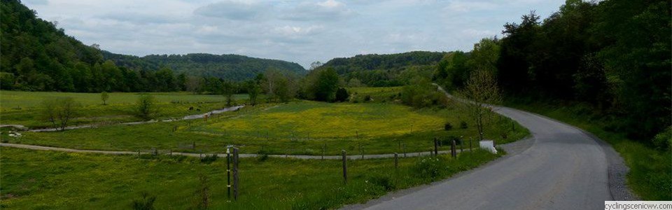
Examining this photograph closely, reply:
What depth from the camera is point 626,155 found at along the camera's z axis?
23.1 meters

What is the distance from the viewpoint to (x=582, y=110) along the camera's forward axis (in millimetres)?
47781

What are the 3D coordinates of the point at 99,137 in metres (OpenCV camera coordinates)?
(-36.38, 5.00, 66.94)

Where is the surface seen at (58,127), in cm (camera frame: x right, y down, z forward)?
(-5074, 403, 7969)

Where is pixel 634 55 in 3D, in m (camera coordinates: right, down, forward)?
(18.20, -3.01, 26.58)

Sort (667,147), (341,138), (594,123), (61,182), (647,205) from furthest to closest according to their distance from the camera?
(341,138) → (594,123) → (61,182) → (667,147) → (647,205)

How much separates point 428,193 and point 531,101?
6166cm

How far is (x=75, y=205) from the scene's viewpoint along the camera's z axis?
80.2ft

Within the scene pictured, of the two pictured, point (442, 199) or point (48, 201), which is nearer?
point (442, 199)

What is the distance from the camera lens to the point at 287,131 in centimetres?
6762

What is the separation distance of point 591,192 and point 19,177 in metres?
40.2

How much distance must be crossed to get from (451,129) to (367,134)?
38.2 feet

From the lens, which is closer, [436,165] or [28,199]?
[436,165]

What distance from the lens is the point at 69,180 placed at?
108 feet

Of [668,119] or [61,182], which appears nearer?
[668,119]

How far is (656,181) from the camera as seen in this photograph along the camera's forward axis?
47.3ft

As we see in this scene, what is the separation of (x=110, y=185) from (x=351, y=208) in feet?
83.2

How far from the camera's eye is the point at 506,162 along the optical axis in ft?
68.9

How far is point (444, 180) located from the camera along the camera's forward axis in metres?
16.2

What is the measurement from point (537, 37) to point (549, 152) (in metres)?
46.1

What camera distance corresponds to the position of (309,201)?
38.4 ft

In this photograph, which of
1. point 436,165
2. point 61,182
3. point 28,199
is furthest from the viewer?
point 61,182

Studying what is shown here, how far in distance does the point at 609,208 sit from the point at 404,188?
18.9 ft
